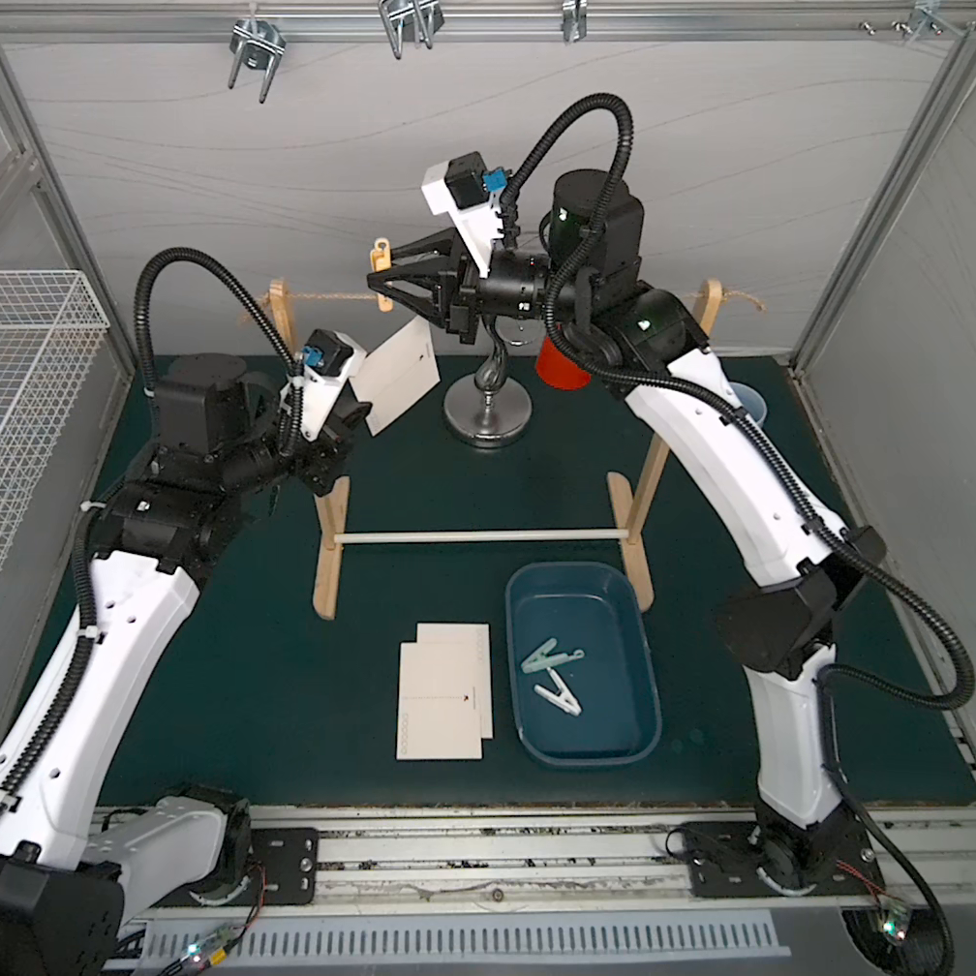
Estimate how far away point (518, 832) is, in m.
0.783
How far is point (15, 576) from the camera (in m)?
0.632
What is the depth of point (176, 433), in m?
0.520
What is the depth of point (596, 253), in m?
0.532
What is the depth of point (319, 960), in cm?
70.3
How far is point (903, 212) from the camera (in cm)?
102.1
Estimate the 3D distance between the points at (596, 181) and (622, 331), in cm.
11.8
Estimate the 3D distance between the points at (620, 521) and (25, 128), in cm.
95.7
